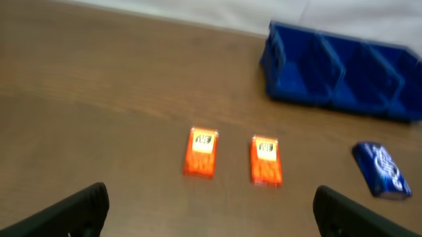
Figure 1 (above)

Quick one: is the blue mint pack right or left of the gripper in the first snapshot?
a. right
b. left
a
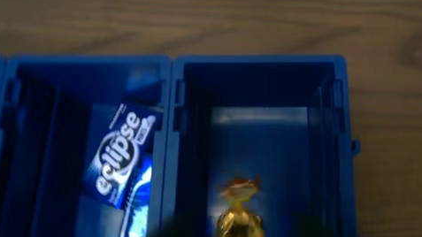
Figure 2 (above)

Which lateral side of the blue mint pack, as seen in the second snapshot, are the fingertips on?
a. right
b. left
a
